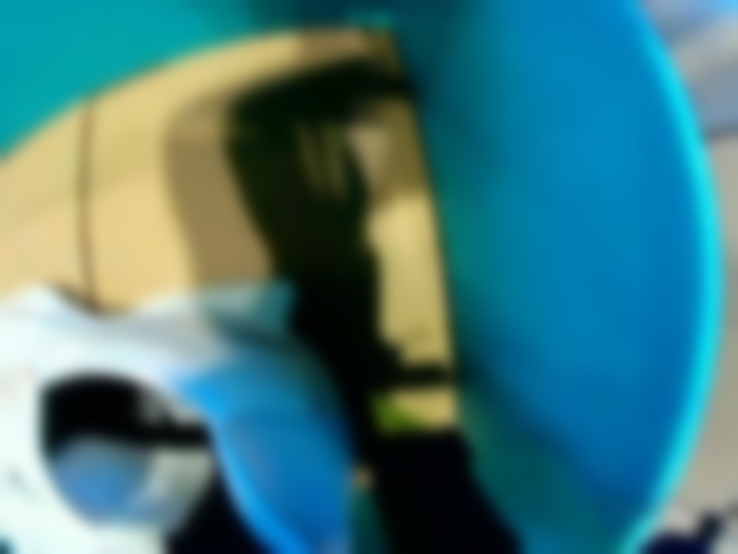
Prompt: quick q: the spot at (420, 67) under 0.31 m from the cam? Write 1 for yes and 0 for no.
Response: 1

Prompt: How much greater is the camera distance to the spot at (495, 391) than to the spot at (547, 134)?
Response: 0.054 m.

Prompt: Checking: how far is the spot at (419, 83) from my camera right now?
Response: 0.144 m.

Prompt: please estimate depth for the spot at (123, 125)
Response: 0.136 m.

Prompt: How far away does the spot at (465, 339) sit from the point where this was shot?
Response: 0.151 m.

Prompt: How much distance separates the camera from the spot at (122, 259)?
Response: 0.140 m.

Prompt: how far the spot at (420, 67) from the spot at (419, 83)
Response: 0.010 m.

